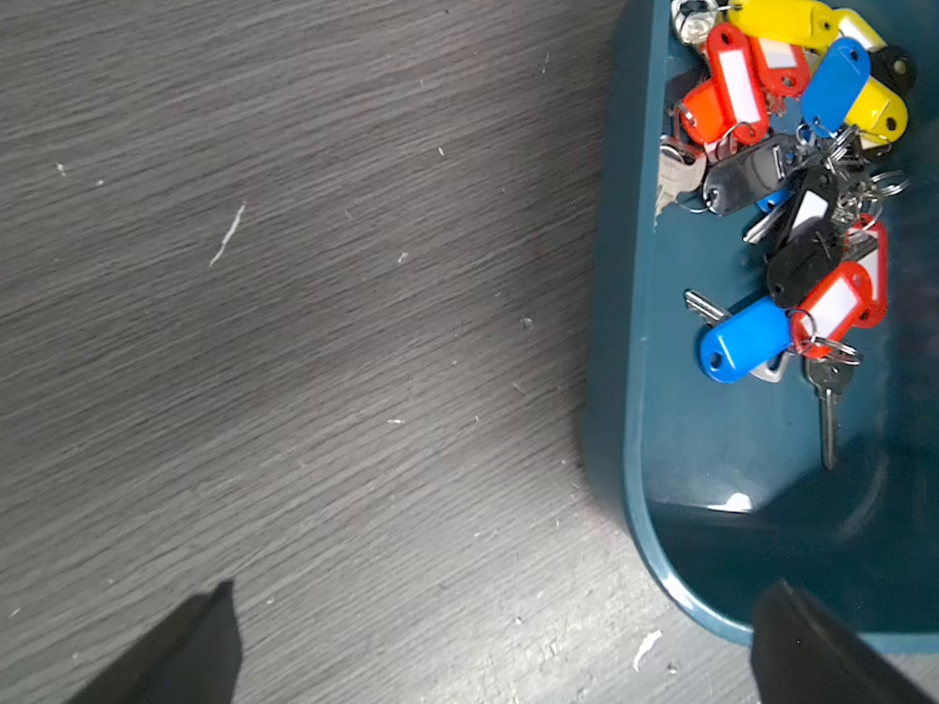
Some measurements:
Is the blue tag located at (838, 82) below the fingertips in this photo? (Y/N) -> N
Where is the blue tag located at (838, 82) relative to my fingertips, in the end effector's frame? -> 15.1 centimeters right, 6.0 centimeters up and 19.3 centimeters forward
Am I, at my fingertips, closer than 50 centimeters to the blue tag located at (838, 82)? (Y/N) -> Y
